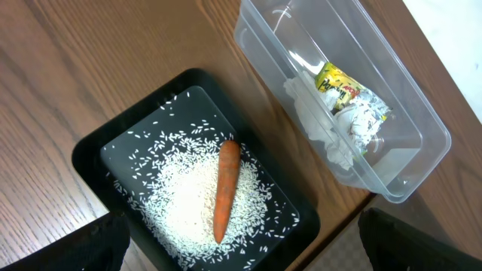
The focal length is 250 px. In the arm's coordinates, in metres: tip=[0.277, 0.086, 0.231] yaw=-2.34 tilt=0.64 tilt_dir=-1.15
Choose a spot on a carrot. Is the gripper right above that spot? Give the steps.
Carrot: at (225, 188)
Where the gripper would land: (193, 184)
Gap right in the picture ≈ 0.039 m
Gap up in the picture ≈ -0.004 m
Picture right, in the arm's axes = (cos(yaw), sin(yaw)) = (cos(-2.34), sin(-2.34)) = (-0.696, -0.718)
Picture up, in the arm's axes = (-sin(yaw), cos(yaw)) = (0.718, -0.696)
Move = gap right · picture right + gap up · picture up = 0.039 · (-0.696, -0.718) + (-0.004) · (0.718, -0.696) = (-0.030, -0.025) m
Target = tip + move = (0.277, 0.086) + (-0.030, -0.025) = (0.247, 0.061) m
Length of the move = √((-0.030)² + (-0.025)²) = 0.039 m
Lined up (within 0.02 m)? 0.039 ≥ 0.02, so no
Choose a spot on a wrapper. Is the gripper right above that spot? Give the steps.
Wrapper: at (339, 78)
Where the gripper would land: (193, 184)
Gap right in the picture ≈ 0.199 m
Gap up in the picture ≈ 0.152 m
Picture right, in the arm's axes = (cos(yaw), sin(yaw)) = (cos(-2.34), sin(-2.34)) = (-0.696, -0.718)
Picture up, in the arm's axes = (-sin(yaw), cos(yaw)) = (0.718, -0.696)
Move = gap right · picture right + gap up · picture up = 0.199 · (-0.696, -0.718) + 0.152 · (0.718, -0.696) = (-0.029, -0.249) m
Target = tip + move = (0.277, 0.086) + (-0.029, -0.249) = (0.248, -0.163) m
Length of the move = √((-0.029)² + (-0.249)²) = 0.251 m
Lined up (within 0.02 m)? 0.251 ≥ 0.02, so no
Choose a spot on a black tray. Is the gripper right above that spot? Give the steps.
Black tray: at (90, 150)
Where the gripper would land: (193, 184)
Gap right in the picture ≈ -0.125 m
Gap up in the picture ≈ 0.039 m
Picture right, in the arm's axes = (cos(yaw), sin(yaw)) = (cos(-2.34), sin(-2.34)) = (-0.696, -0.718)
Picture up, in the arm's axes = (-sin(yaw), cos(yaw)) = (0.718, -0.696)
Move = gap right · picture right + gap up · picture up = -0.125 · (-0.696, -0.718) + 0.039 · (0.718, -0.696) = (0.115, 0.063) m
Target = tip + move = (0.277, 0.086) + (0.115, 0.063) = (0.392, 0.149) m
Length of the move = √(0.115² + 0.063²) = 0.131 m
Lined up (within 0.02 m)? 0.131 ≥ 0.02, so no
